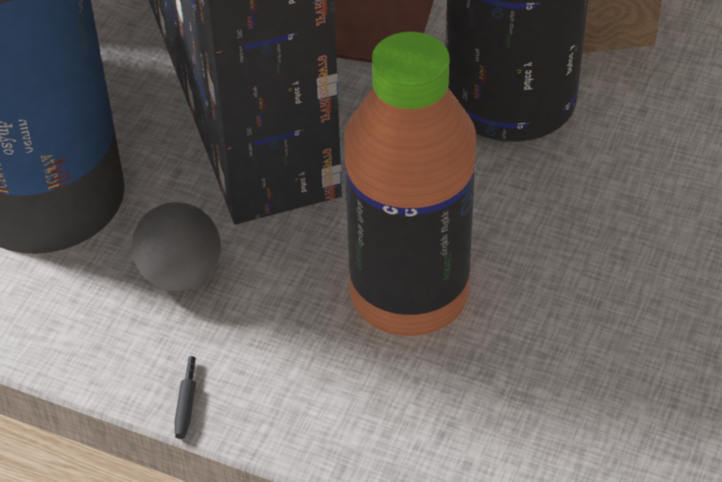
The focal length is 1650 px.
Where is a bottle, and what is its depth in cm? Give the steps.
Position in the image: (410, 190)
Edge pixels: (346, 183), (474, 183)
Apparent span = 474 − 346 = 128 px
Physical span ≈ 5.3 cm
Distance from the camera = focal length × physical span ÷ apparent span = 1650 × 5.3 ÷ 128 = 68.3 cm
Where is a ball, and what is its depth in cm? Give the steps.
Position in the image: (176, 246)
Edge pixels: (131, 246), (220, 246)
Apparent span = 220 − 131 = 89 px
Physical span ≈ 3.9 cm
Distance from the camera = focal length × physical span ÷ apparent span = 1650 × 3.9 ÷ 89 = 72.3 cm
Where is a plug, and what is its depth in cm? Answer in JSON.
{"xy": [185, 401], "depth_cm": 70.2}
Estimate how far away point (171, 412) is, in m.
0.706
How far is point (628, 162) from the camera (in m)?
0.797
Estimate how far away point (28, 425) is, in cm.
165.9
